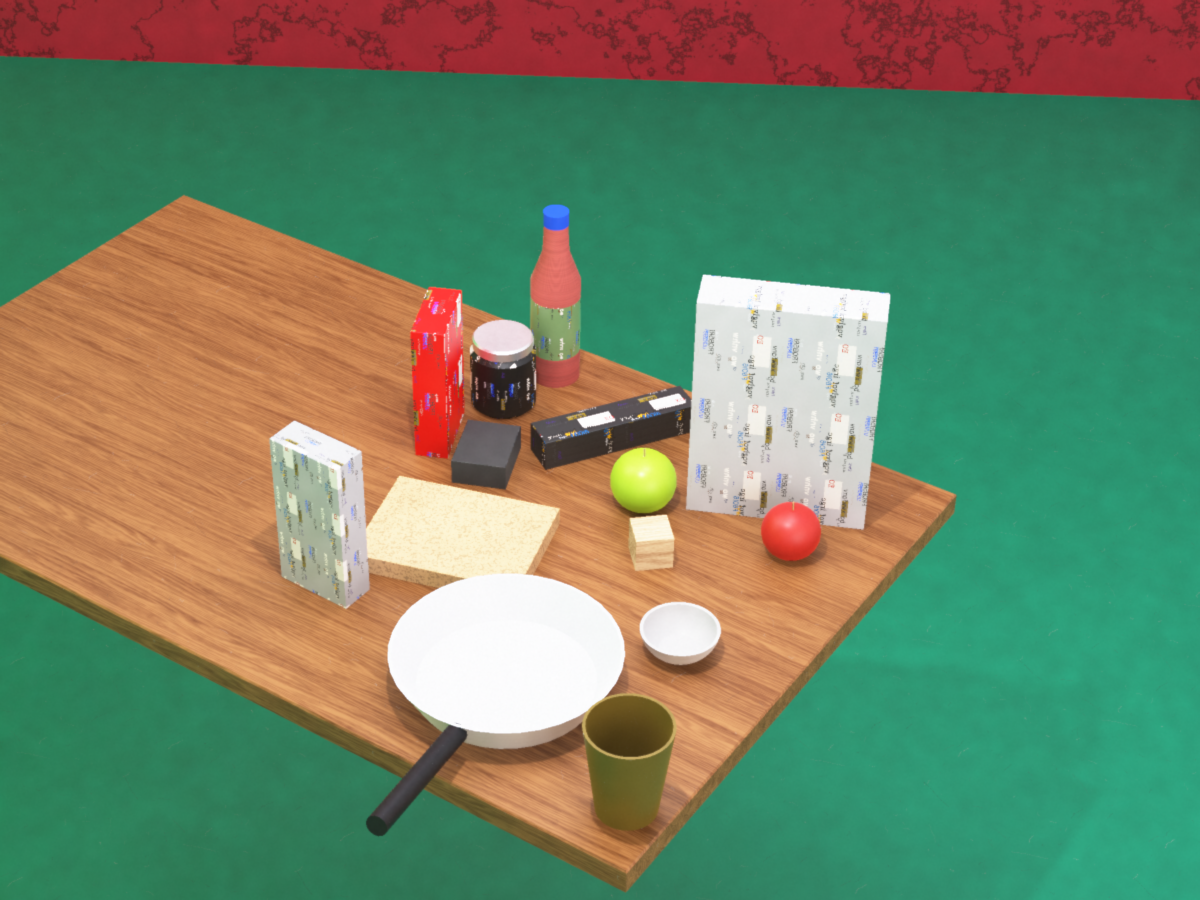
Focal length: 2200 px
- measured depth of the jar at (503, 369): 2.57 m
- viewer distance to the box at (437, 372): 2.49 m
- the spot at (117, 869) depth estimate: 3.13 m
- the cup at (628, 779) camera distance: 2.04 m
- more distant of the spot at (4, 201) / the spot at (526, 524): The spot at (4, 201)
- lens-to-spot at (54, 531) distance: 2.44 m
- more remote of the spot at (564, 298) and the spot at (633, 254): The spot at (633, 254)
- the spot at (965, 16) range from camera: 4.96 m
